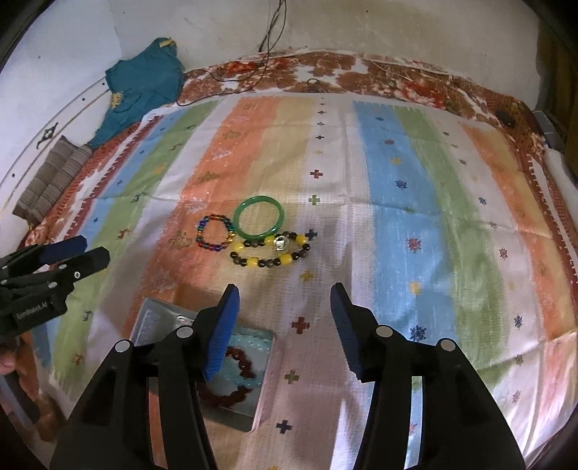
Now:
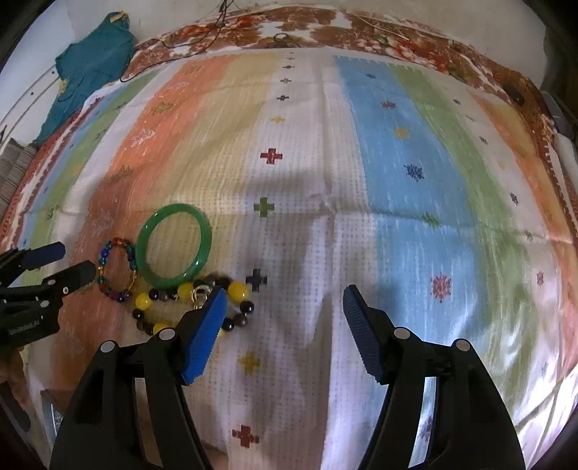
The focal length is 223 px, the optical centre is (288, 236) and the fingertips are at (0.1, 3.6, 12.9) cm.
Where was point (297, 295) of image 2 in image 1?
[332, 241]
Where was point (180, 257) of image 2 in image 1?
[264, 224]
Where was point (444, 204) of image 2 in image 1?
[419, 202]
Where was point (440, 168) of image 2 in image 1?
[419, 182]
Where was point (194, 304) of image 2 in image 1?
[275, 247]
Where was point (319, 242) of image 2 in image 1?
[344, 217]
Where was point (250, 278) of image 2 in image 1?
[307, 234]
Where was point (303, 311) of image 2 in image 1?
[336, 249]
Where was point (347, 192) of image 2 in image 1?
[359, 194]
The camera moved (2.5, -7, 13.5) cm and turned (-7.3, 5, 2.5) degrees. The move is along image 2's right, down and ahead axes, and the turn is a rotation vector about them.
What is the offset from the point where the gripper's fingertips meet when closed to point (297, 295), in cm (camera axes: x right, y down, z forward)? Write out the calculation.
In image 1: (332, 241)
Lens distortion: small
Without the rotation = (332, 241) rotated by (7.3, -5, -2.5) degrees = (312, 211)
Parallax in y = 211 - 295 = -84 px
Pixels from centre = 211 - 236 = -25 px
Depth = (focal length * move down - pixels from centre * move ahead) / parallax = (223 * (-7) - (-25) * 13.5) / (-84) = (-1561 - (-337.5)) / (-84) = -1223.5 / (-84) = 14.6 cm
Right of the camera = (x - centre x) * depth / focal length = (297 - 288) * 14.6 / 223 = 0.6 cm
Down from the camera = (y - centre y) * depth / focal length = (295 - 236) * 14.6 / 223 = 3.9 cm
From the fingertips = (right, down, depth) - fingertips = (0.6, 3.9, 14.6) - (0.1, 3.6, 12.9) = (0.5, 0.3, 1.7) cm
Would closing now pinch that exact spot? maybe
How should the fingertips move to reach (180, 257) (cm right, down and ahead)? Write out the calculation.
In image 1: (264, 224)
Lens distortion: too large to triangulate
Estimated depth: about 16.1 cm
Right of the camera: about -8.6 cm
Down from the camera: about 1.6 cm
From the fingertips = (right, down, depth) - fingertips = (-8.6, 1.6, 16.1) - (0.1, 3.6, 12.9) = (-8.7, -2.0, 3.2) cm
Would closing now pinch that exact spot? no
